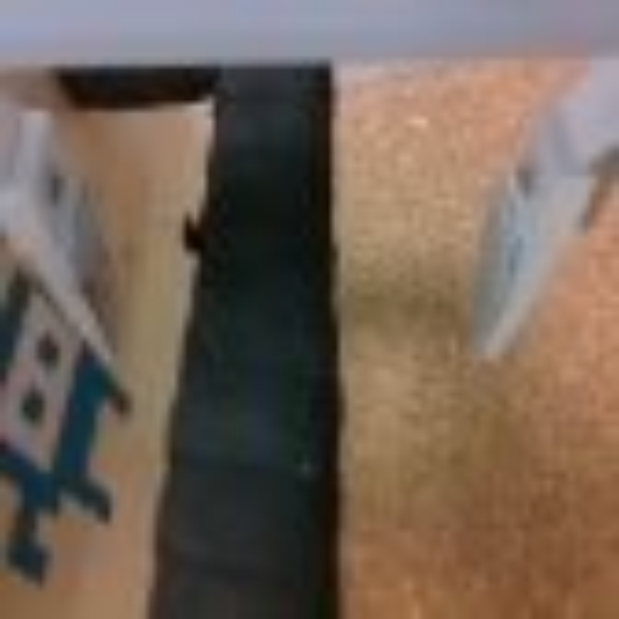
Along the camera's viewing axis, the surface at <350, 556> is 11 in out.
